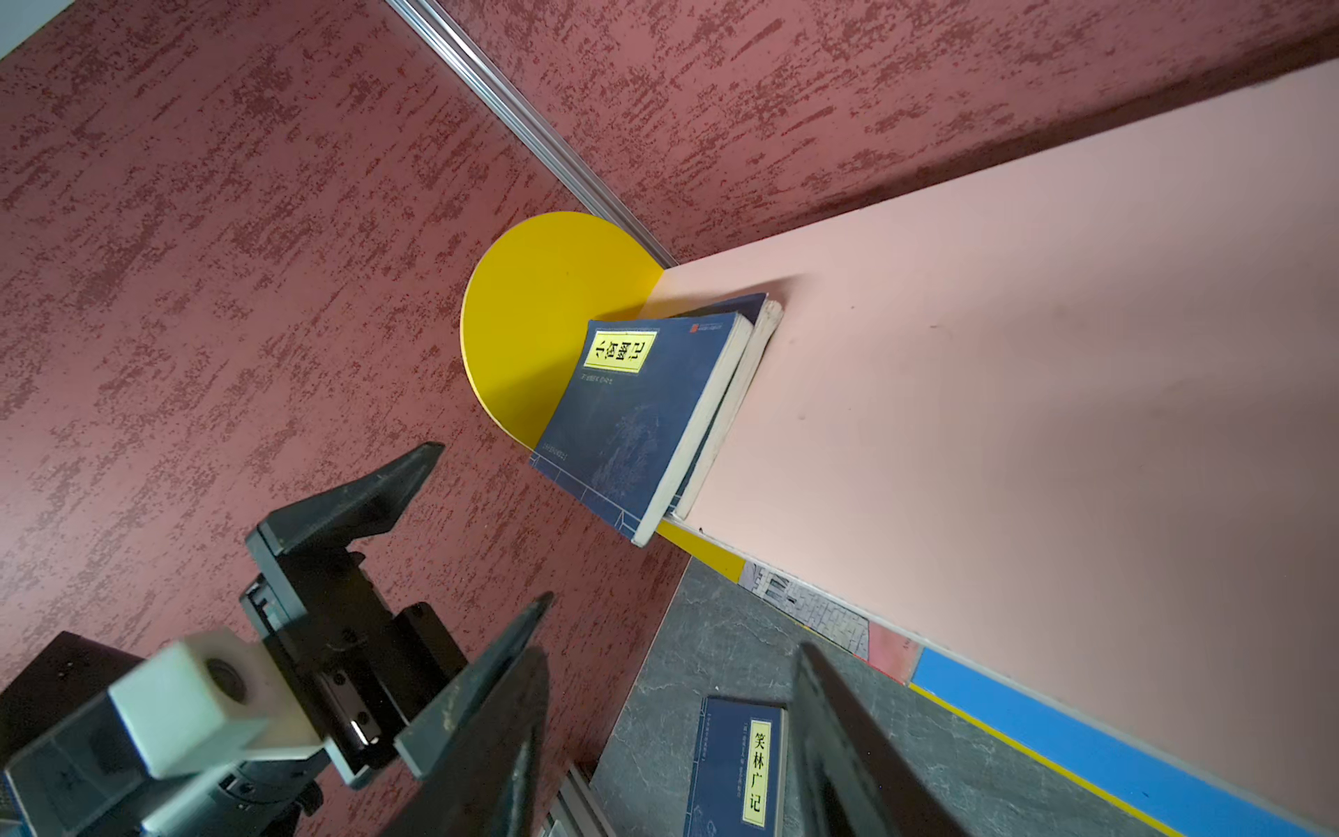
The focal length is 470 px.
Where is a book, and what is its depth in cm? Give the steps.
Position in the image: (644, 393)
Opposite edges: (590, 508), (675, 318)
Size in pixels = √((675 - 590)² + (508 - 318)²) = 208 px
True size ≈ 12.5 cm
Depth = focal length · true size / size in pixels = 470 · 12.5 / 208 = 28.2 cm
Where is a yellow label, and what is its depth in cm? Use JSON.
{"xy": [760, 727], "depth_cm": 56.8}
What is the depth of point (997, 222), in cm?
20.2
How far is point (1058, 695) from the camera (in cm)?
11.4
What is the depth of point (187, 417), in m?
0.504
